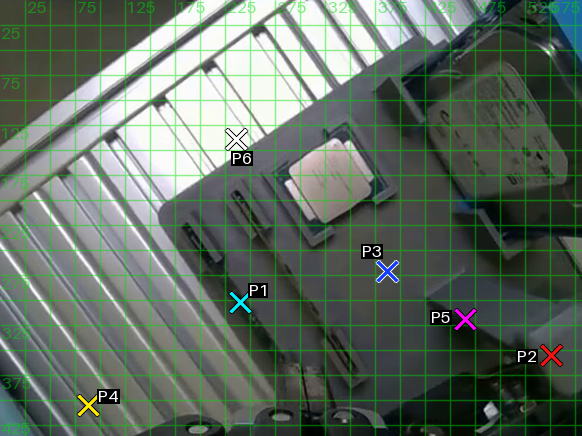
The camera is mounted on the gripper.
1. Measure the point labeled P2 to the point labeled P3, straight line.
About 14.2cm.
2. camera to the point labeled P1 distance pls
About 32.9cm.
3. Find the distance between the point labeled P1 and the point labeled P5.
About 13.7cm.
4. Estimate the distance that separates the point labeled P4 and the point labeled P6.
About 20.7cm.
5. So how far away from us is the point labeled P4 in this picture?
About 33.4cm.
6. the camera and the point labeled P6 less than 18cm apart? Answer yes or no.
No.
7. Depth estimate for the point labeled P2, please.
About 19.7cm.
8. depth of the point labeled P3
About 33.2cm.
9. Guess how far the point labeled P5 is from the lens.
About 27.0cm.
